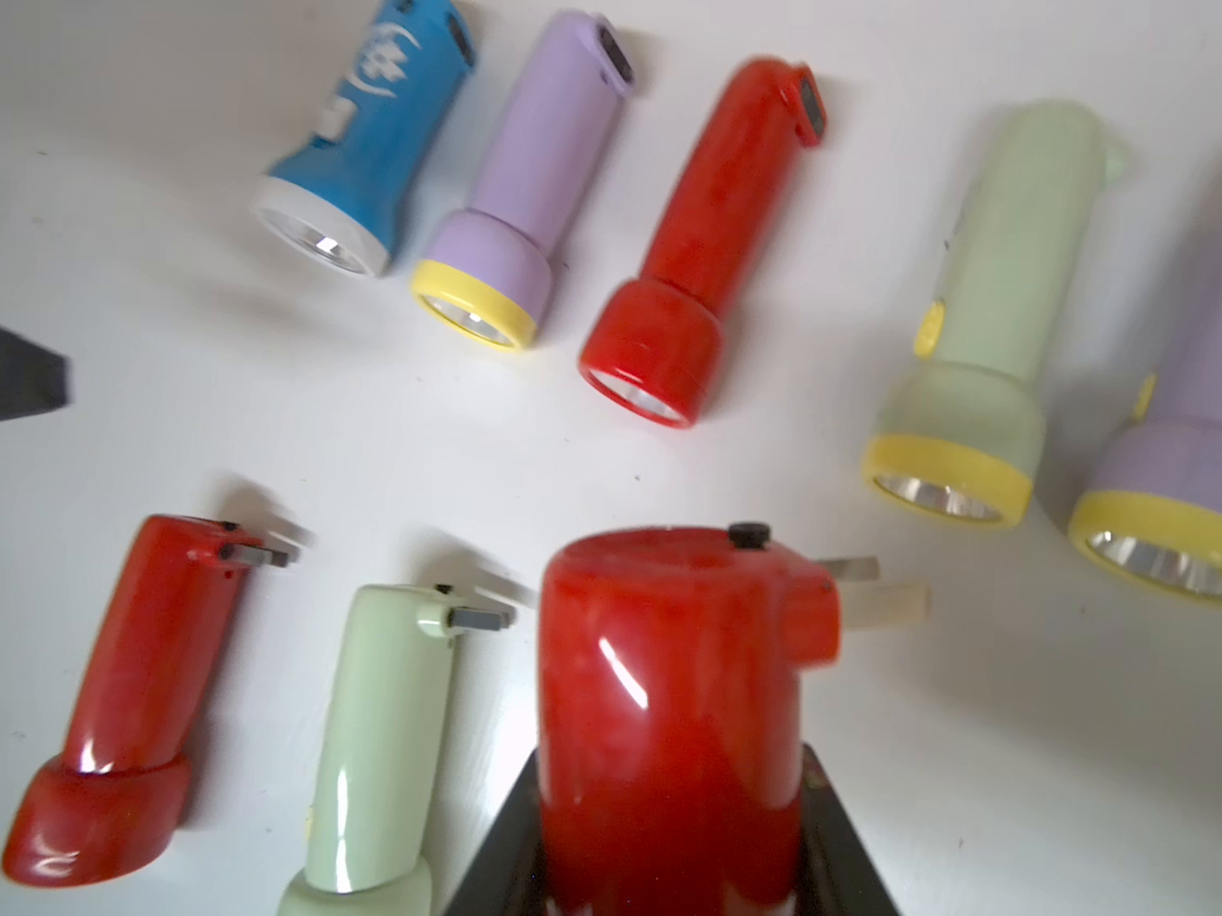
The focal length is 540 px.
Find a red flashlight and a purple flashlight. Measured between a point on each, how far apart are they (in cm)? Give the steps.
Red flashlight: pixel (654, 341), depth ~ 17.7 cm
Purple flashlight: pixel (482, 274), depth ~ 19.0 cm
Offset across the image ~ 6.6 cm
Depth offset = 19.0 - 17.7 = 1.3 cm
Total distance = sqrt(offset across the image**2 + depth offset**2) = sqrt(6.6**2 + 1.3**2) = 6.7 cm
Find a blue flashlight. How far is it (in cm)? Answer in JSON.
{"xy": [331, 193], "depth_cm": 21.1}
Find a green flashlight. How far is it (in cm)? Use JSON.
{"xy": [951, 456], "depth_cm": 15.1}
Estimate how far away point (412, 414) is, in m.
0.223
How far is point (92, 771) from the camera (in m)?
0.195
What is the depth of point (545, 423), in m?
0.210
